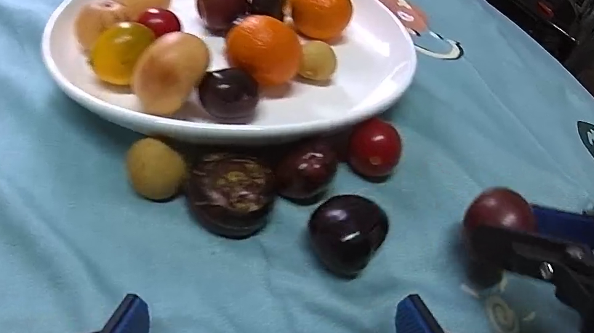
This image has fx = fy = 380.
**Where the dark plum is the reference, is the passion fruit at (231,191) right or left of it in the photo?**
Left

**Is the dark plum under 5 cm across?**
Yes

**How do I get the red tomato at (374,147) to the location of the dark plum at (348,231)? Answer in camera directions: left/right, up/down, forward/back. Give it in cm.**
2.1 cm to the left, 3.9 cm down and 3.8 cm back

